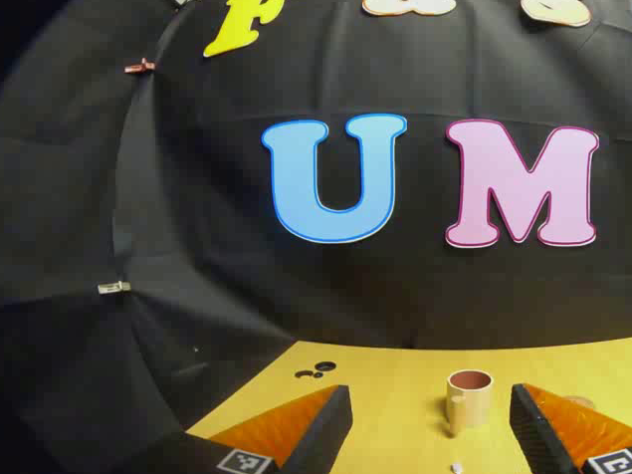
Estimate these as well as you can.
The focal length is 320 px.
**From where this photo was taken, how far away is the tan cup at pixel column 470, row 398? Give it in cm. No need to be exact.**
40 cm

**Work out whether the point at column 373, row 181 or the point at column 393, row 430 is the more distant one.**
the point at column 373, row 181

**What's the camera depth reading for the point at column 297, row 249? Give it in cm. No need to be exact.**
76 cm

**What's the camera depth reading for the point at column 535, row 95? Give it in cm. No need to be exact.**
50 cm

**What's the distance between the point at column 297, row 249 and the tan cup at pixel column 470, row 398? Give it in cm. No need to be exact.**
52 cm

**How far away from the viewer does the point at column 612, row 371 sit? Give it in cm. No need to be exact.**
41 cm

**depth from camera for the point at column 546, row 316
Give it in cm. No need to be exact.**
59 cm

